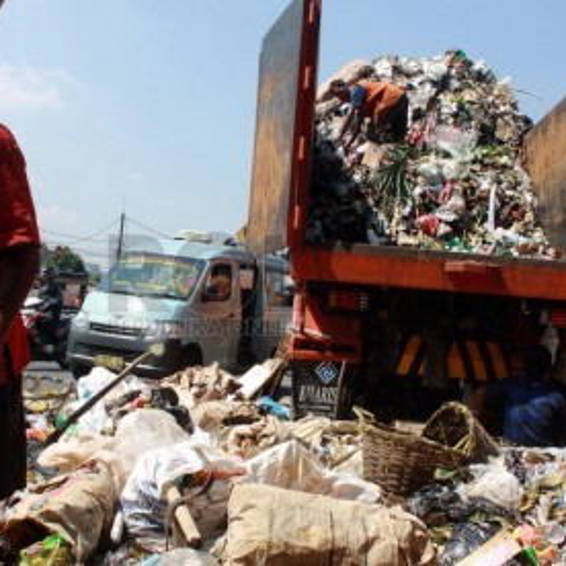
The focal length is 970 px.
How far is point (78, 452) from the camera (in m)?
5.047
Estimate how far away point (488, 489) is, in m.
4.809
